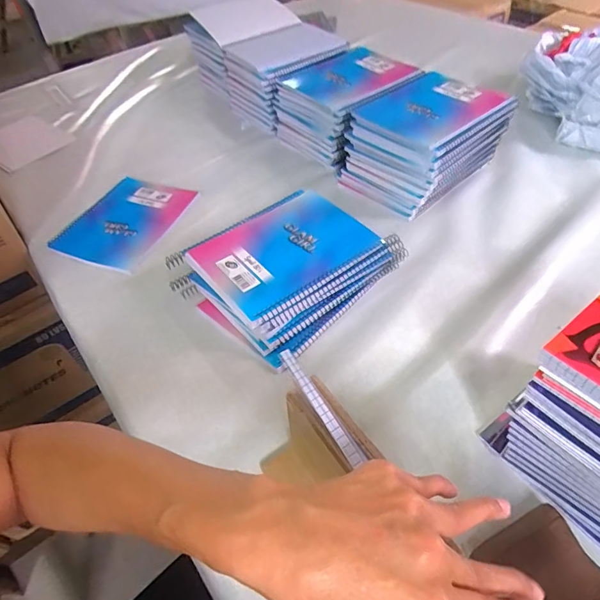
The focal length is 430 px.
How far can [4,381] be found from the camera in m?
0.765

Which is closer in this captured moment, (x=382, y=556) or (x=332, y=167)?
(x=382, y=556)

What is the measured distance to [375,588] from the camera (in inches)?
7.38

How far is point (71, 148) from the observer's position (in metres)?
0.883

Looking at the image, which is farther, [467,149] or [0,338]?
[0,338]

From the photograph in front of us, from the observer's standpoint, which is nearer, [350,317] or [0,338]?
[350,317]

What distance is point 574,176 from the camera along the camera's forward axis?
2.304 ft

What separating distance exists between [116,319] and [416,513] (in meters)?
0.466

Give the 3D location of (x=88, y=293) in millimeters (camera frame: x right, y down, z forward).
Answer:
(-285, -8, 578)

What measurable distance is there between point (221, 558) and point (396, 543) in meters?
0.083

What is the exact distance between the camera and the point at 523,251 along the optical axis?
0.591 metres

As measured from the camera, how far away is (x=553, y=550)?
339mm

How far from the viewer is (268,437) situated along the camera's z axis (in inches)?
17.09

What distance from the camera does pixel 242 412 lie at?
45.9cm

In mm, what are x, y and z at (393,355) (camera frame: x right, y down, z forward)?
(105, 63, 485)

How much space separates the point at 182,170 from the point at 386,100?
0.386 m

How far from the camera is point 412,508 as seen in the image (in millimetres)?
210

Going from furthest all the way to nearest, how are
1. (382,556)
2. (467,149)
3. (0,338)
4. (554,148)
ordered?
(554,148)
(0,338)
(467,149)
(382,556)

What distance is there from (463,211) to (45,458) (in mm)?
621

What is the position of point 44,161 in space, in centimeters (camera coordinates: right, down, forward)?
(-51.3, -27.8, 86.1)

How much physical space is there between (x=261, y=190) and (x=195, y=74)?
546 mm

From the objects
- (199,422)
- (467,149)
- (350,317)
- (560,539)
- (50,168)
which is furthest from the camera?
(50,168)

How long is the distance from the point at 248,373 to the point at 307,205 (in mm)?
242
